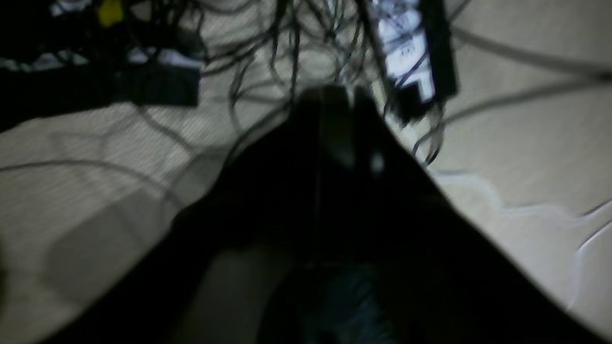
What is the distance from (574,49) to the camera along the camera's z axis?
0.180m

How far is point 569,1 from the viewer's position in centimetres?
16.8

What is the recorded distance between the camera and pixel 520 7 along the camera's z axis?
0.548 ft

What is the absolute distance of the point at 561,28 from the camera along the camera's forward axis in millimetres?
174
